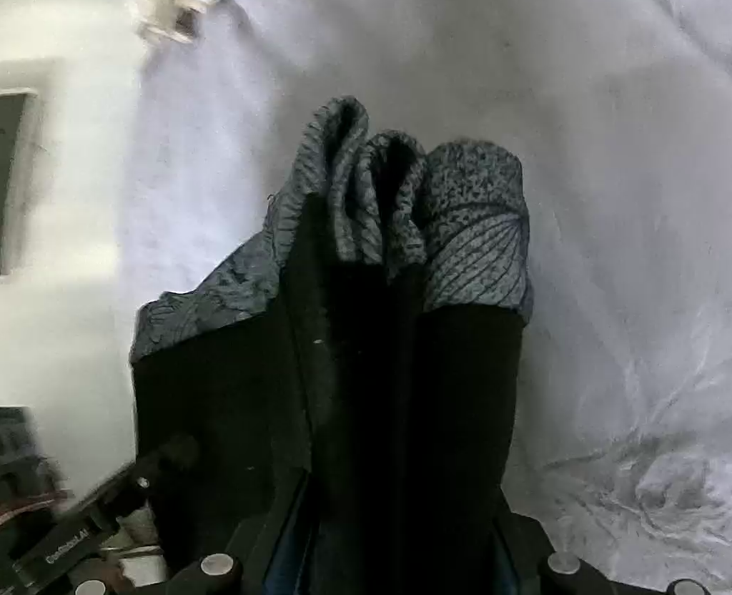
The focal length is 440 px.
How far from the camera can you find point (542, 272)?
0.156 meters

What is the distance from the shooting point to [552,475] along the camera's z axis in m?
0.148

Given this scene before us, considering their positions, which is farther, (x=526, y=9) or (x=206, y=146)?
(x=206, y=146)

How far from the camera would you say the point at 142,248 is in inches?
26.20

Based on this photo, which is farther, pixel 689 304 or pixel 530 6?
pixel 530 6

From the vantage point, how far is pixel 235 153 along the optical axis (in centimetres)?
37.2

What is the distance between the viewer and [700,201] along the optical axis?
0.112m

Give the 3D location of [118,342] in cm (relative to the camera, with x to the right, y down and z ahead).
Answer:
(-81.7, 11.7, 128.7)

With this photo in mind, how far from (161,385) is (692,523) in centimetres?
28.2

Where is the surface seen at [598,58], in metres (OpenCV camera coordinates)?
(0.087, -0.098, 0.137)

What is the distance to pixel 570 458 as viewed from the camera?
14.3cm

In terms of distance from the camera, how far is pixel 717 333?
4.19 inches

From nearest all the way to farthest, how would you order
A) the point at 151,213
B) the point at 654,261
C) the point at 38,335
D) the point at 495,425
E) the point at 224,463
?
the point at 495,425 → the point at 654,261 → the point at 224,463 → the point at 151,213 → the point at 38,335

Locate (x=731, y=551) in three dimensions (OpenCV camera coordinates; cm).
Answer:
(11.6, 7.5, 8.5)

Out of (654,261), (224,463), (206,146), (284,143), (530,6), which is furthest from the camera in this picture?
(206,146)

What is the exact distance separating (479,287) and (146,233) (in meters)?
0.672

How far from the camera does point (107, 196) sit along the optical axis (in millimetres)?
1329

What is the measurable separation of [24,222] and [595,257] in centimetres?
158.4

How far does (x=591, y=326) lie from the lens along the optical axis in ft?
0.465

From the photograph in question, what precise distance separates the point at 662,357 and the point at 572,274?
0.146 ft

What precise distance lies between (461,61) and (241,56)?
29.2 centimetres

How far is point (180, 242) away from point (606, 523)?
0.496 metres

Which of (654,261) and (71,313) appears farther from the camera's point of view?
(71,313)
